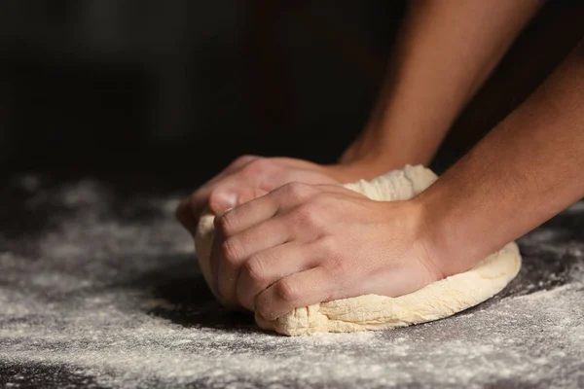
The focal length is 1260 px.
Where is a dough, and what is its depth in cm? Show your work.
Pixel: (383, 305)
Opposite edges: (207, 282), (520, 265)
Size in pixels = sqrt((520 - 207)^2 + (282 - 265)^2) = 313 px
Real size ≈ 19.0 cm
Depth = focal length * real size / size in pixels = 1260 * 19.0 / 313 = 76.5 cm
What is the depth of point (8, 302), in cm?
88.8
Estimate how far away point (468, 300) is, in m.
0.777
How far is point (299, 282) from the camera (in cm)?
74.2
